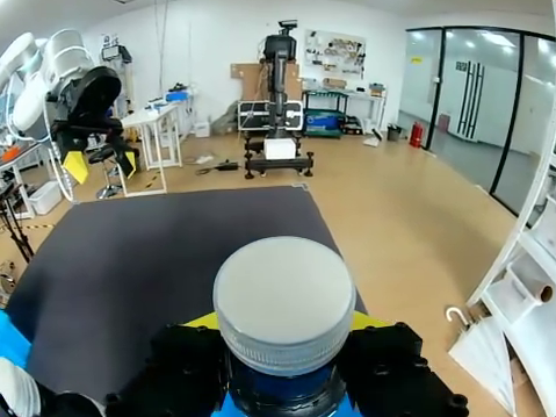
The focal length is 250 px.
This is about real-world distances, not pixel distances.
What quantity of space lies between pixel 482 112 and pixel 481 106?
0.279 feet

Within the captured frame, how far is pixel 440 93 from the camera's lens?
3.001 m

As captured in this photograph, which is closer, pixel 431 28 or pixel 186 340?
pixel 186 340

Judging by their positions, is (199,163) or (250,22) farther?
(250,22)

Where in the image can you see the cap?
(283, 301)

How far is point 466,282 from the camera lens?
1.244 metres

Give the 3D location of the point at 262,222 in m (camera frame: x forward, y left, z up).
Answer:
(0.490, 0.030, -0.028)

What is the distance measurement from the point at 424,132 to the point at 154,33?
4.904m

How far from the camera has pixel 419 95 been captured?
11.512 feet

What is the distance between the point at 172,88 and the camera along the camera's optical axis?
3.076m

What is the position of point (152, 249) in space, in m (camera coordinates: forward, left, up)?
(0.411, 0.234, -0.072)

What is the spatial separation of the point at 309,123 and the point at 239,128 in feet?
3.594

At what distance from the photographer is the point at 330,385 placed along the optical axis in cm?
7.9

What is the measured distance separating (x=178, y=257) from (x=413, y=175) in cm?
290.8

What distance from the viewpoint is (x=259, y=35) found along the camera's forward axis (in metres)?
3.265

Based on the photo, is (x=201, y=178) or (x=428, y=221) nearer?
(x=428, y=221)

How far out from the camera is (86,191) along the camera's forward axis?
86.50 inches

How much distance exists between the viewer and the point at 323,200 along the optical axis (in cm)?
212.5
